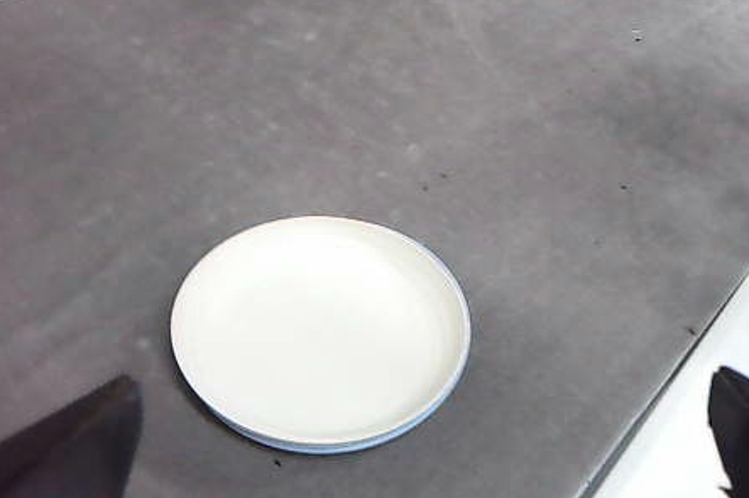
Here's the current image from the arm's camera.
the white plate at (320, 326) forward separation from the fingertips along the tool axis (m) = 0.387
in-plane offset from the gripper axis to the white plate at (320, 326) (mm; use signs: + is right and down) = (-80, 205)
